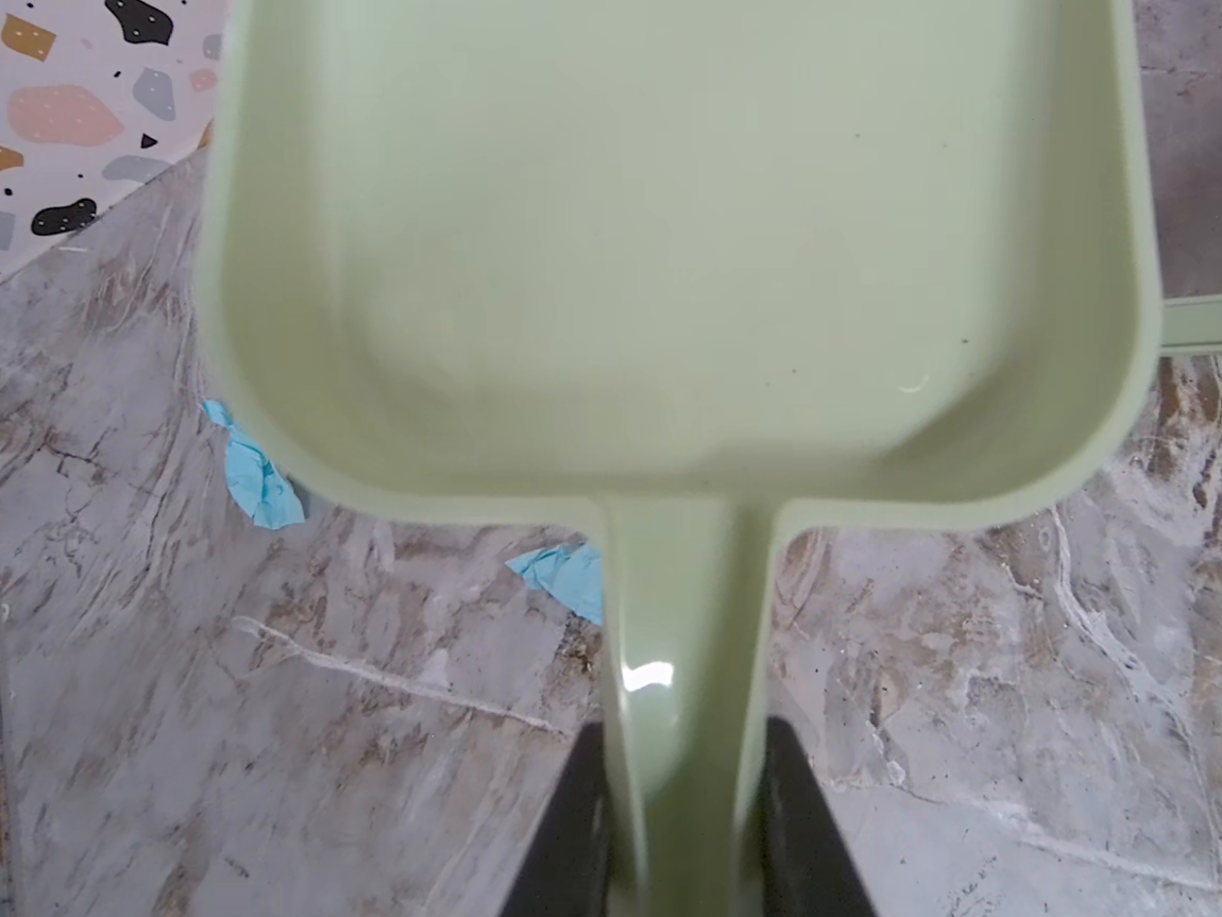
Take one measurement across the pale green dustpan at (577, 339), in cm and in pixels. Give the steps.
Actual span ≈ 11.3 cm
Opposite edges: (200, 311), (1145, 383)
Apparent span = √((1145 - 200)² + (383 - 311)²) = 948 px
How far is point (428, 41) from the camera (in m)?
0.113
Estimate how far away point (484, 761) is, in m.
0.349
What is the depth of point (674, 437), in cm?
10.8
